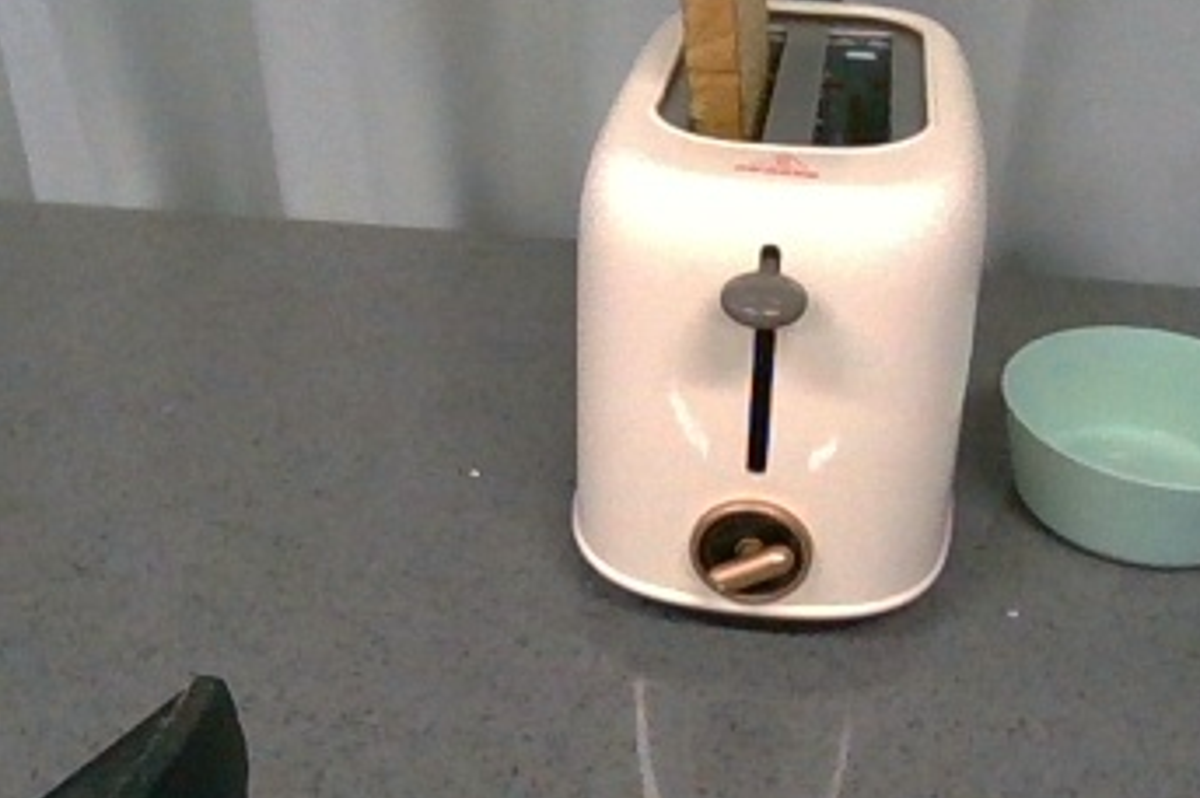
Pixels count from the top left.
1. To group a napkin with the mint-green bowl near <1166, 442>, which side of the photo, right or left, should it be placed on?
right
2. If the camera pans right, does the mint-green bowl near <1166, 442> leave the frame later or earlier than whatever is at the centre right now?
later
